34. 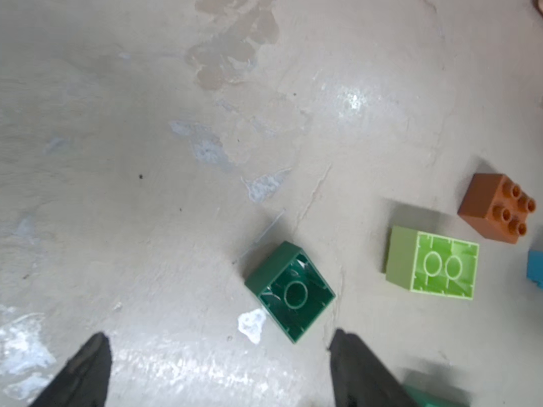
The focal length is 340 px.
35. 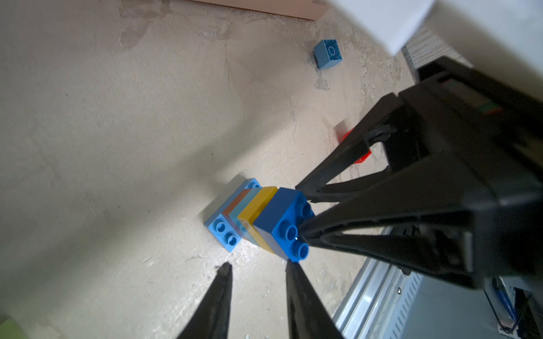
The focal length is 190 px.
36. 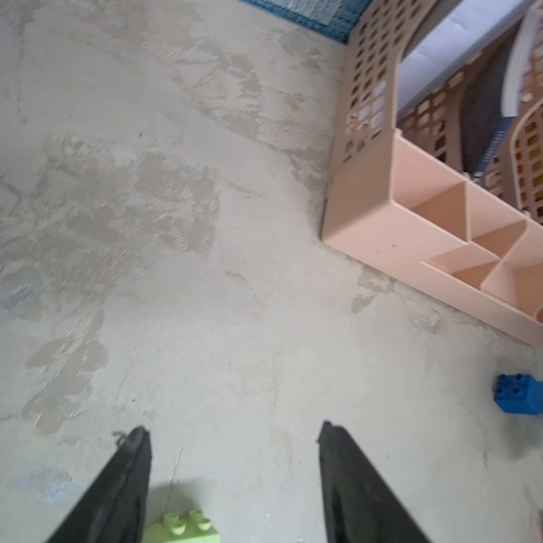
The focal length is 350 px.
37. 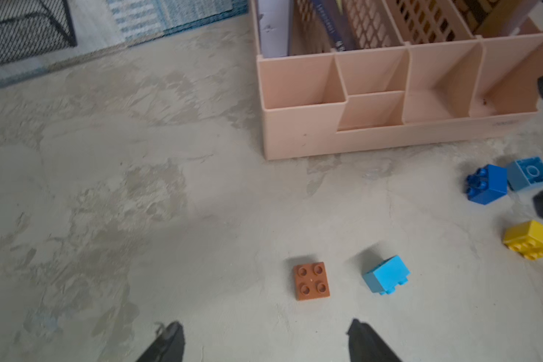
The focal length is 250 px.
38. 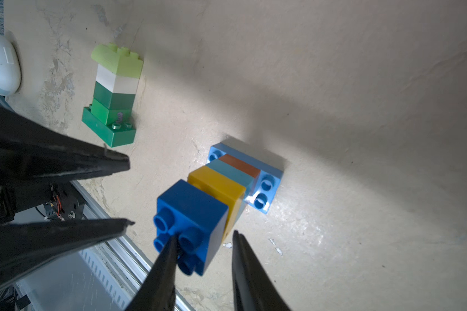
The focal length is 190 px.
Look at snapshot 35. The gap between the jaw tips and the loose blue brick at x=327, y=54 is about 11.2 inches.
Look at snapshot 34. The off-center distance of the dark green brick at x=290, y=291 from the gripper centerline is 1.2 inches to the right.
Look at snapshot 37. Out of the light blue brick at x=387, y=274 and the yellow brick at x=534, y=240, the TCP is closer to the light blue brick.
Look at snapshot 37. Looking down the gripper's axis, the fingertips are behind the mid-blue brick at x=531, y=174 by 8.0 inches.
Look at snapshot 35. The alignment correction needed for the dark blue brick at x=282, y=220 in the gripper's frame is 0.5 inches to the right and 0.3 inches up.
